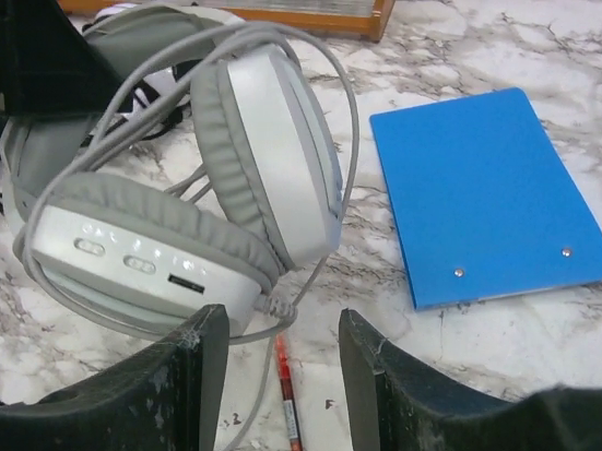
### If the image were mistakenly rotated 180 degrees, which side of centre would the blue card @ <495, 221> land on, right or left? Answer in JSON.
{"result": "left"}

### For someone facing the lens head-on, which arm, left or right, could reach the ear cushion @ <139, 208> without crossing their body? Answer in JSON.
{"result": "right"}

